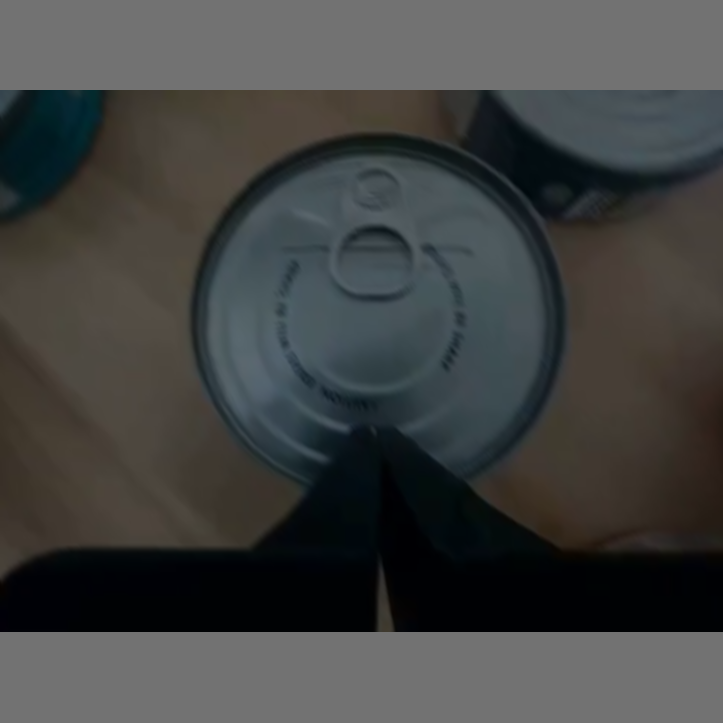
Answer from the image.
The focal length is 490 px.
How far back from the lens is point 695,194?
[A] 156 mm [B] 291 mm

[A]

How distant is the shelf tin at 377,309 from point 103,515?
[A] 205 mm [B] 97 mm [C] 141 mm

[C]

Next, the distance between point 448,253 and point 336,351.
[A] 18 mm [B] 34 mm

[B]

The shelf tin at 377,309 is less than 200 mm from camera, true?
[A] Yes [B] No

[A]

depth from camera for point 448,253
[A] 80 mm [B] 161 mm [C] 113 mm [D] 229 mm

[C]

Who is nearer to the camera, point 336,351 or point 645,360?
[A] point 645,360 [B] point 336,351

[B]

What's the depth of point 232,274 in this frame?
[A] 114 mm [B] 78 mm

[A]

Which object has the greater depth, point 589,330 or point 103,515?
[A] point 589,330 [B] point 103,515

[B]

